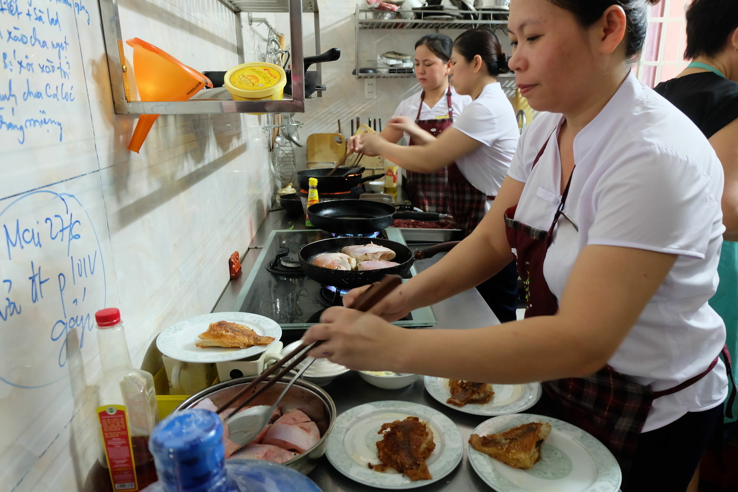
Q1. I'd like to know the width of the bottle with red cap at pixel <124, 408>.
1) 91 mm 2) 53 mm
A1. 1

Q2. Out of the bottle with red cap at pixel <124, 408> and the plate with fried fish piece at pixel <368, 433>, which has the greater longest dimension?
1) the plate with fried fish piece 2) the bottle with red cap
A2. 2

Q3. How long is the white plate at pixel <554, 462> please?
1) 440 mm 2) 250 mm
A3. 2

